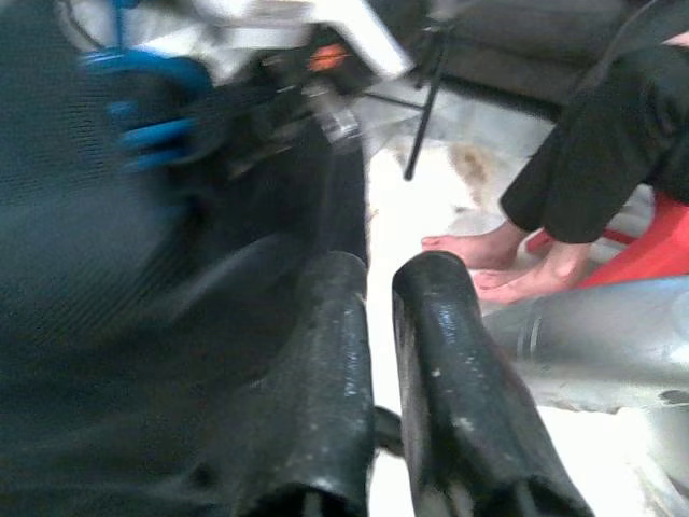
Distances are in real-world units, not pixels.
The point at 678,235 from the point at 560,329, distance?
Approx. 62.4 centimetres
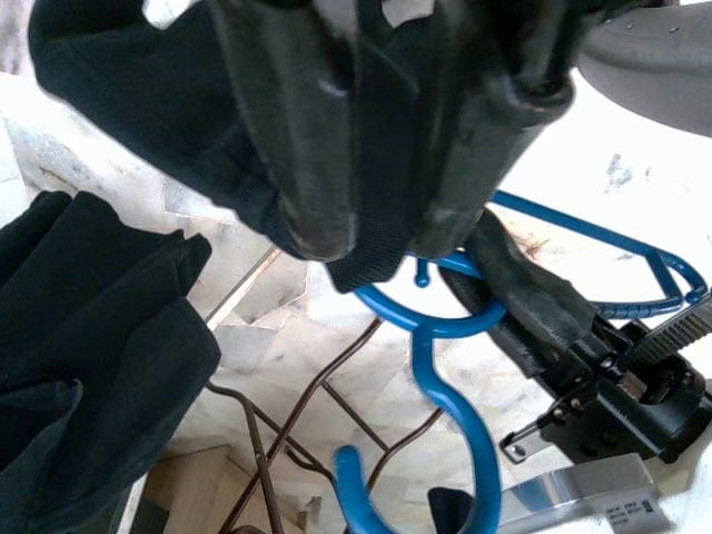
The point at 31,148 from the point at 18,485, distance?
Approx. 74.6 centimetres
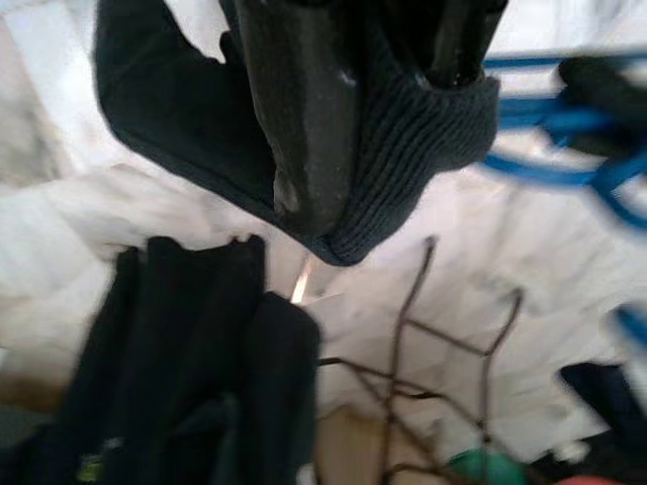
The point at 610,78 from the point at 44,303, distance?
Approx. 129.6 centimetres
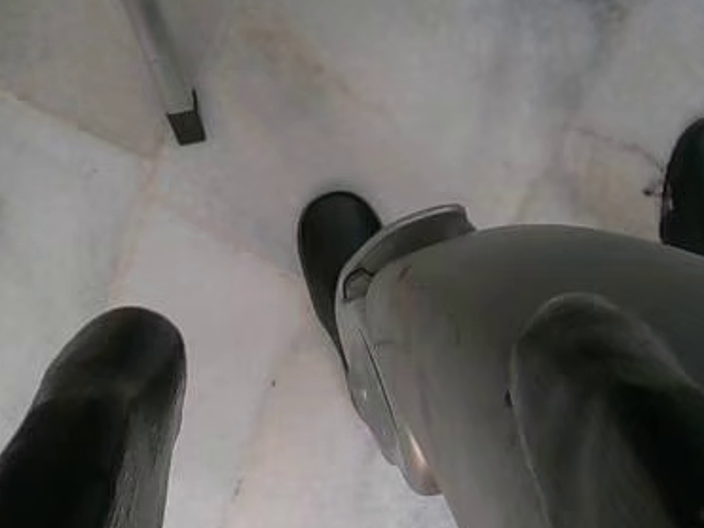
The point at 636,120 from the point at 129,215, distance?
Approx. 39.2 centimetres
